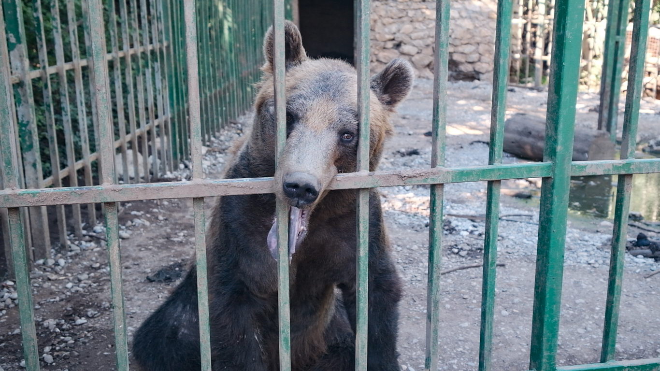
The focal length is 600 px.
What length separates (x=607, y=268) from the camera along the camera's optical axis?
16.1 ft

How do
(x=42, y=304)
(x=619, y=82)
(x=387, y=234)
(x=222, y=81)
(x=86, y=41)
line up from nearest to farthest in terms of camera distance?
(x=387, y=234), (x=42, y=304), (x=86, y=41), (x=619, y=82), (x=222, y=81)

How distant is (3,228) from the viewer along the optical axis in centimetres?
454

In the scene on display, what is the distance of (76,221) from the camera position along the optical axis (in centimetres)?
530

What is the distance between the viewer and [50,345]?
12.1 feet

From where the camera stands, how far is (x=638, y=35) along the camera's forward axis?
2.40 metres

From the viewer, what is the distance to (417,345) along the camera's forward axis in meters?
3.82

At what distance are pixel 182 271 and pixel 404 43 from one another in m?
11.5

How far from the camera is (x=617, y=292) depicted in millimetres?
2559

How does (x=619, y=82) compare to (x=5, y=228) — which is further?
(x=619, y=82)

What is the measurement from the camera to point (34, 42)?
562cm

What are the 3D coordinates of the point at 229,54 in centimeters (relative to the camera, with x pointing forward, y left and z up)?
(1003, 167, 217)

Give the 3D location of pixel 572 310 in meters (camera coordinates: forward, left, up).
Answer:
(4.26, -1.71, -0.89)

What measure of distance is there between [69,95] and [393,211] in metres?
3.56

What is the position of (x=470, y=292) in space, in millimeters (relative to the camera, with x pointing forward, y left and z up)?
(4531, -1055, -808)

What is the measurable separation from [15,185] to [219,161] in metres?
6.13

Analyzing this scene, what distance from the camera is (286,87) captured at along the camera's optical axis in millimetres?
2988

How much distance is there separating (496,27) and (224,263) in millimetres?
1597

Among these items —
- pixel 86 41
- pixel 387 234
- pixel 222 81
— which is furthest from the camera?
pixel 222 81

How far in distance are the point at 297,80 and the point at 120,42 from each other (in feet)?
14.6

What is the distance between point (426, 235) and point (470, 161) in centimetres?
291

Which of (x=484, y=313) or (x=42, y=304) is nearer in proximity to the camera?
(x=484, y=313)

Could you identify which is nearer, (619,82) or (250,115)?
(619,82)
